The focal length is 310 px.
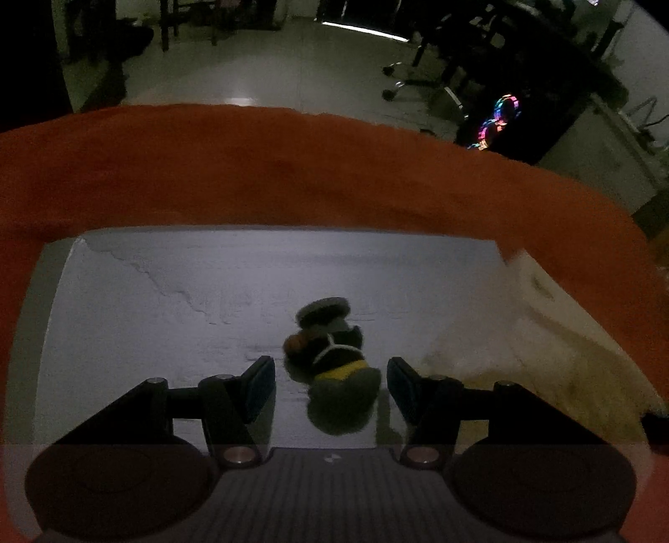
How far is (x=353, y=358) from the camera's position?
0.14 meters

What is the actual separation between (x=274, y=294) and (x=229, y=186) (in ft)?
0.35

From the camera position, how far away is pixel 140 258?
190 millimetres

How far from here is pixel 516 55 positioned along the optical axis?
742 mm

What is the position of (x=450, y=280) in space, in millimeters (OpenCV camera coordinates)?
(91, -7, 223)

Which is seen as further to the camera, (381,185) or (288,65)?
(288,65)

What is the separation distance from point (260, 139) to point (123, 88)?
4.282ft

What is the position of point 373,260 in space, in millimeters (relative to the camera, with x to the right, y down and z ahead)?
(31, -21, 222)

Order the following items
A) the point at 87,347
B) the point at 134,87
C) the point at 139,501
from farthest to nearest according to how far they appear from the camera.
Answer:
1. the point at 134,87
2. the point at 87,347
3. the point at 139,501

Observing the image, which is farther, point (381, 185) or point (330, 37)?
point (330, 37)

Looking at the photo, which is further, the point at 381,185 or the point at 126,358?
the point at 381,185

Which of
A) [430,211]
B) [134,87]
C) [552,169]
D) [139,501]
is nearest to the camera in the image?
[139,501]

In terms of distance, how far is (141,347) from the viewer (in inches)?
6.46

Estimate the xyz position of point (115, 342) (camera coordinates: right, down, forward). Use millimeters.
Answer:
(-135, 33, 162)

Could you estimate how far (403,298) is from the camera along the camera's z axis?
0.690 feet

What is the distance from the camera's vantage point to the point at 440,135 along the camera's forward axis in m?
1.17

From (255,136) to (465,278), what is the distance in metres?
0.23

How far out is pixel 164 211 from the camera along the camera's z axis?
213 millimetres

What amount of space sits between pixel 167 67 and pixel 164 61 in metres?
0.12

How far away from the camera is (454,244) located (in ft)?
0.80

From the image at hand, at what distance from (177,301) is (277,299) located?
0.213 feet

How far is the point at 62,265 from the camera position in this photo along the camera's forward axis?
0.17 metres

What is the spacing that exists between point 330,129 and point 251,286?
0.20 meters
